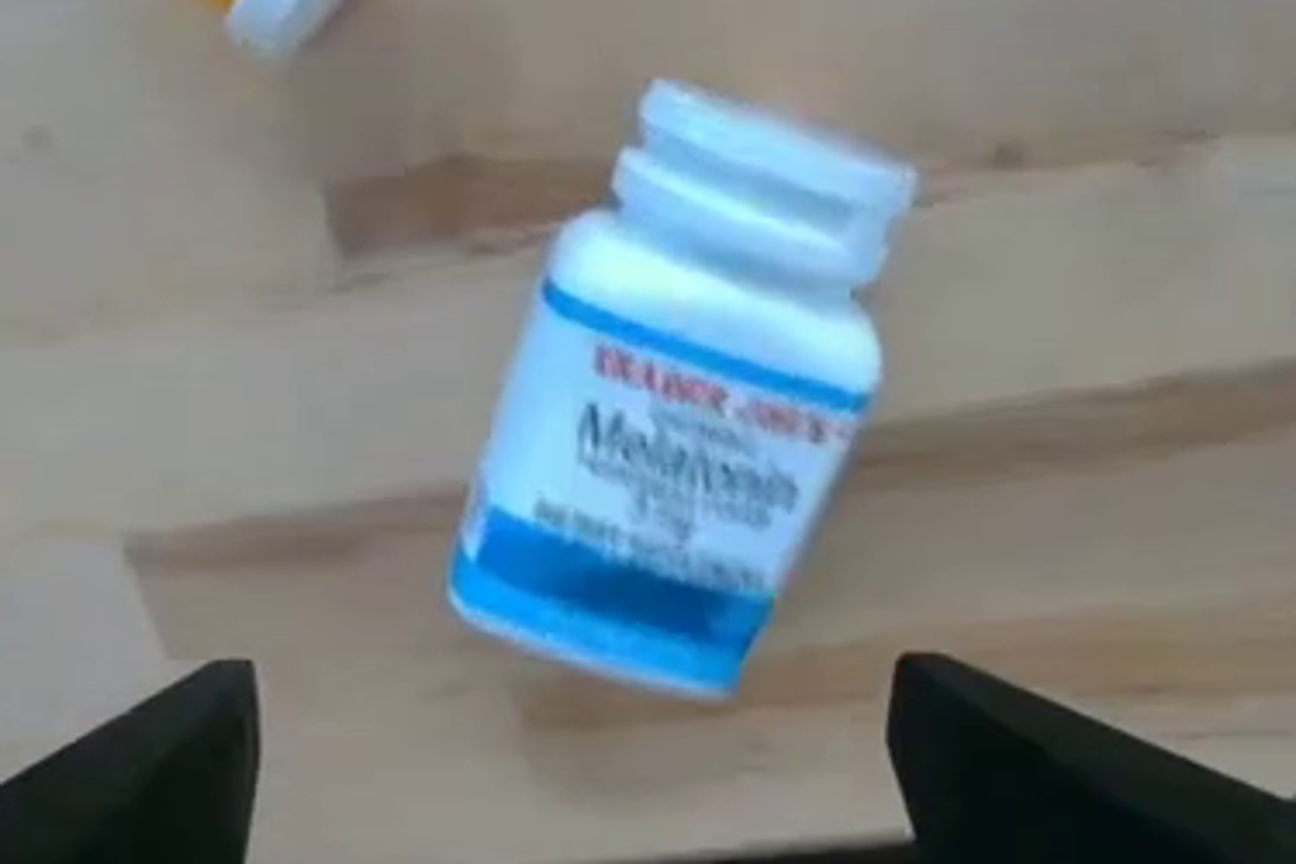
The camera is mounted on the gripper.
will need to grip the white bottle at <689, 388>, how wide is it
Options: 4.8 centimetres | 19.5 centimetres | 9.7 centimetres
4.8 centimetres
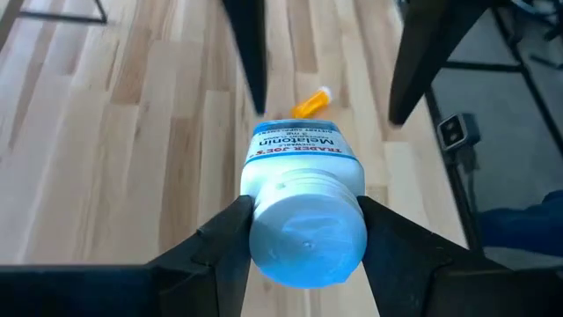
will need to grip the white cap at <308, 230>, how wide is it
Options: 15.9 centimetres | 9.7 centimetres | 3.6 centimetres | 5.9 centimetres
3.6 centimetres
